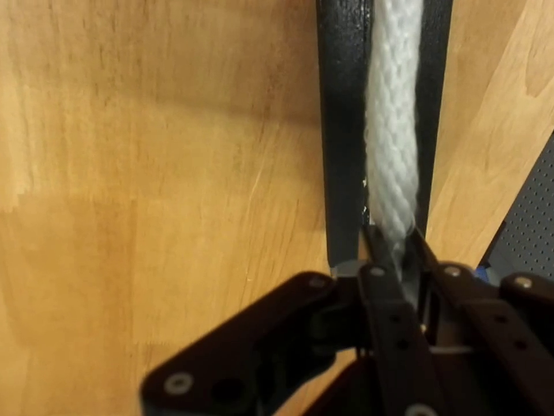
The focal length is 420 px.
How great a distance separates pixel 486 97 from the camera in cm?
29.4

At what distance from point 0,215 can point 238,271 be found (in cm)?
17.2

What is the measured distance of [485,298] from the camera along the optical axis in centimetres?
10.5

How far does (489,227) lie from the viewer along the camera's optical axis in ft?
1.178

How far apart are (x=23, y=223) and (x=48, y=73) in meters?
0.113

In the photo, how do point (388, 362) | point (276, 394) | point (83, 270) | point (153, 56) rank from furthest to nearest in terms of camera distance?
point (83, 270) → point (153, 56) → point (276, 394) → point (388, 362)

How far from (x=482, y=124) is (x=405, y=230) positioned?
198 mm

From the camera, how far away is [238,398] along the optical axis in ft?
0.284

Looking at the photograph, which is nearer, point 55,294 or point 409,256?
point 409,256

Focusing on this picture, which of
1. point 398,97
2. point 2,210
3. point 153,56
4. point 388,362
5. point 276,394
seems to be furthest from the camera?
point 2,210

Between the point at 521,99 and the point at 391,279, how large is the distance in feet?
0.817

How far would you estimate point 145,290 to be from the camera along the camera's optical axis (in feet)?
1.185

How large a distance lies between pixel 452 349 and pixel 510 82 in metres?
0.262

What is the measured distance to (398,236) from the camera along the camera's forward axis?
0.153 meters

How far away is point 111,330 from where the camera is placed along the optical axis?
1.252 ft

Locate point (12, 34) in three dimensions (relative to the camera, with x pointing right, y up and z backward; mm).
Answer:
(-147, 97, -253)

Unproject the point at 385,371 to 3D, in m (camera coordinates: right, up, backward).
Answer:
(0.020, -0.030, -0.077)

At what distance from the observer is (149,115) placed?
0.283 meters

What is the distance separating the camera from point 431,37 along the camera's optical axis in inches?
8.38

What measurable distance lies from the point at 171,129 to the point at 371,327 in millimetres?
231

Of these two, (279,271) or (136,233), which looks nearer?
(136,233)

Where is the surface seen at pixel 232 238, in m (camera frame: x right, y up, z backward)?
(-0.035, -0.024, -0.341)

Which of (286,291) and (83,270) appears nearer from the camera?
(286,291)
